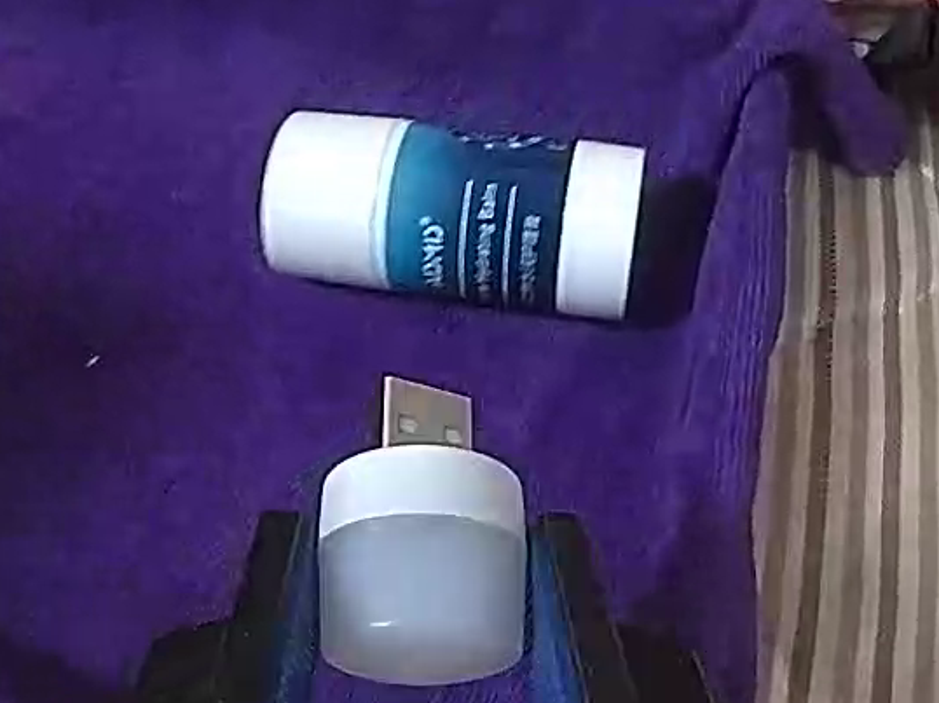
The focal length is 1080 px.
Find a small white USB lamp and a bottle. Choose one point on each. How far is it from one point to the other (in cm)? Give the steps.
Small white USB lamp: pixel (414, 545), depth ≈ 11.1 cm
Bottle: pixel (454, 222), depth ≈ 20.6 cm
Gap across the image ≈ 3.9 cm
Depth gap = 20.6 − 11.1 = 9.5 cm
Total distance = √(gap across the image² + depth gap²) = √(3.9² + 9.5²) = 10.3 cm
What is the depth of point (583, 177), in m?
0.203
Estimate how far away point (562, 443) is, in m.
0.206
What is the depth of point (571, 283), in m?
0.205
